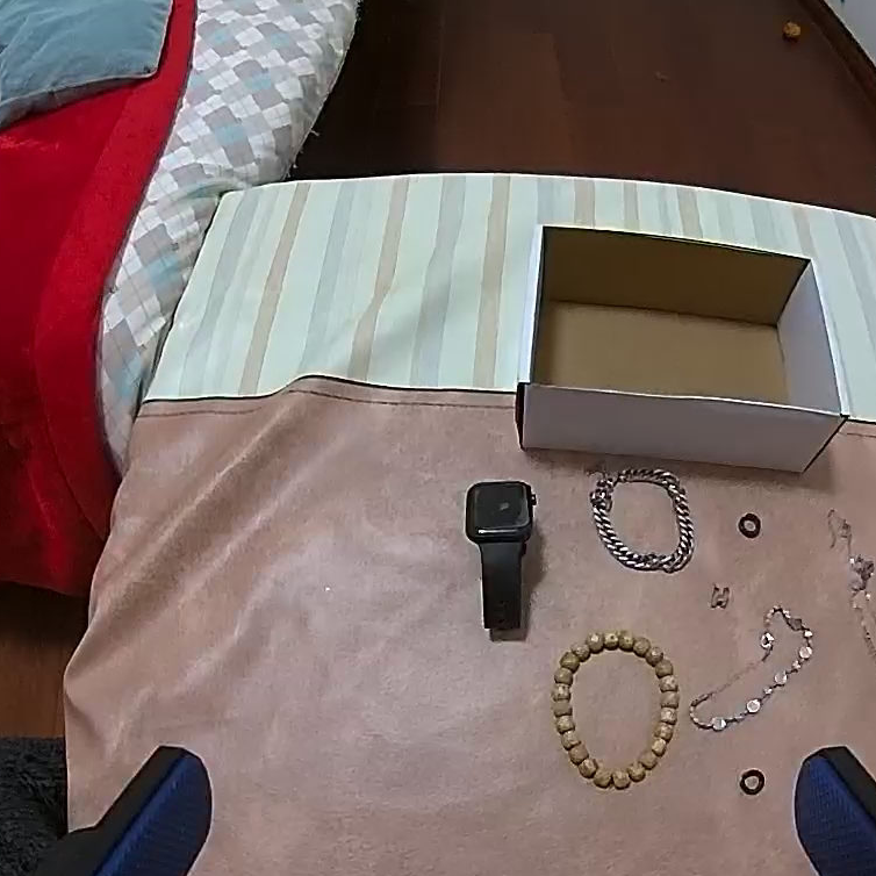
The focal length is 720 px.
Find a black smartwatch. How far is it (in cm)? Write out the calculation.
Position in the image: (503, 502)
Opposite edges: (495, 631), (500, 481)
Size in pixels = √((500 - 495)² + (631 - 481)²) = 150 px
Physical size ≈ 7.7 cm
Distance from the camera = focal length · physical size / size in pixels = 720 · 7.7 / 150 = 37.0 cm
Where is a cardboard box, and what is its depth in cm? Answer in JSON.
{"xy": [670, 350], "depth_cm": 44.7}
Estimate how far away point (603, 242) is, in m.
0.408
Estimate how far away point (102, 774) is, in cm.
34.8
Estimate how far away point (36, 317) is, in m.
0.405
